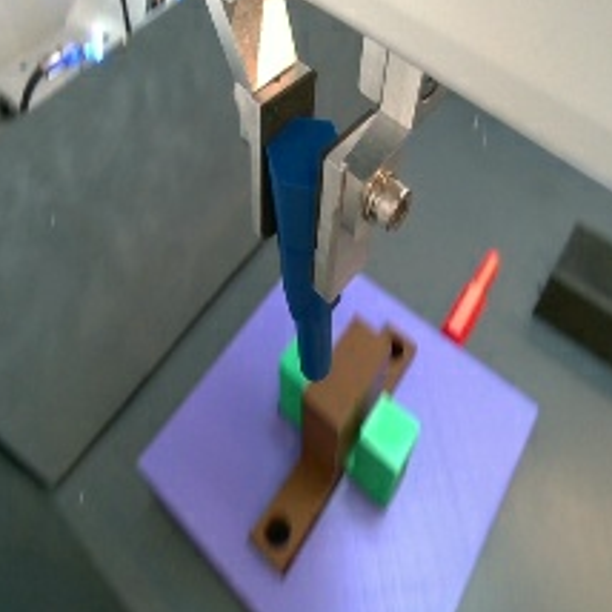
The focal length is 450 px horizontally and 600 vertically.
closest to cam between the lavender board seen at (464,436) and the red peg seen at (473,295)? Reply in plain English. The lavender board is the nearer one.
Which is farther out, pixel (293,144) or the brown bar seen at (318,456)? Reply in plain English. The more distant is the brown bar seen at (318,456).
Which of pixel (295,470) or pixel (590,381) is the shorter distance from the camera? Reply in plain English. It's pixel (295,470).
